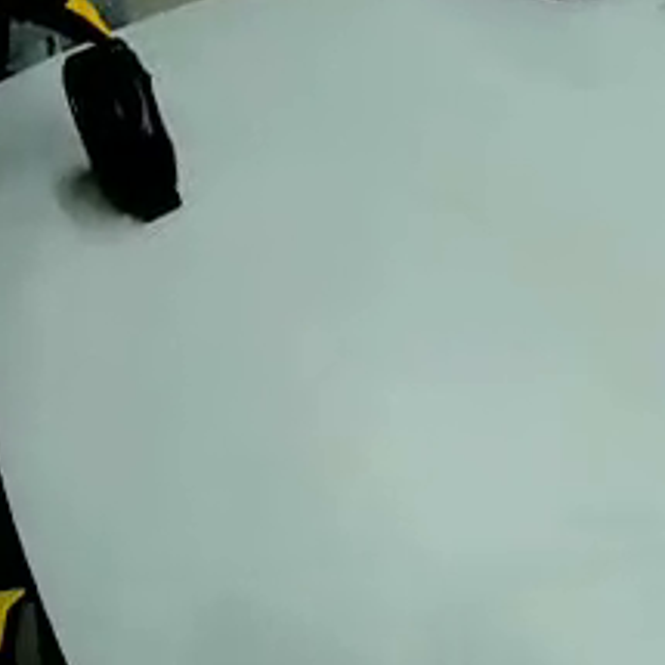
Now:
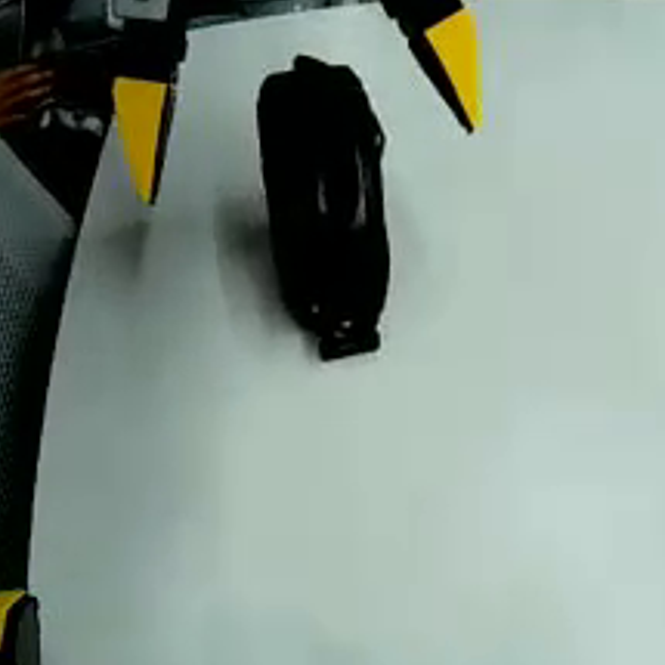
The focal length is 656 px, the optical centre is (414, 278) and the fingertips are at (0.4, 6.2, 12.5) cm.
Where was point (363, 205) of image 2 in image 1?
[147, 115]
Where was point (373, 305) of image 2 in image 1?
[170, 176]
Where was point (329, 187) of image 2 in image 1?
[122, 103]
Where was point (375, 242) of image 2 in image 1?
[163, 144]
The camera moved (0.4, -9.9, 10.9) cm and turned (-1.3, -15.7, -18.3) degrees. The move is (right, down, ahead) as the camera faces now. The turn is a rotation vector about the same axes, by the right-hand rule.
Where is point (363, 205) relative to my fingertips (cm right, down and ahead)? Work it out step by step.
In image 1: (147, 115)
Lens distortion: too large to triangulate
Depth ≈ 24.7 cm
Right of the camera = (x - centre x) * depth / focal length = (363 - 414) * 24.7 / 656 = -1.9 cm
Down from the camera = (y - centre y) * depth / focal length = (205 - 278) * 24.7 / 656 = -2.7 cm
Offset = (right, down, depth) - fingertips = (-1.9, -2.7, 24.7) - (0.4, 6.2, 12.5) = (-2.3, -8.9, 12.2) cm
Is that point where the fingertips would close? no
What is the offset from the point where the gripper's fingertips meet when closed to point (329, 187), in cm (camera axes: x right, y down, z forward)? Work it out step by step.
In image 1: (122, 103)
Lens distortion: too large to triangulate
Depth ≈ 24.7 cm
Right of the camera = (x - centre x) * depth / focal length = (329 - 414) * 24.7 / 656 = -3.2 cm
Down from the camera = (y - centre y) * depth / focal length = (187 - 278) * 24.7 / 656 = -3.4 cm
Offset = (right, down, depth) - fingertips = (-3.2, -3.4, 24.7) - (0.4, 6.2, 12.5) = (-3.6, -9.6, 12.2) cm
Is that point where the fingertips would close? no
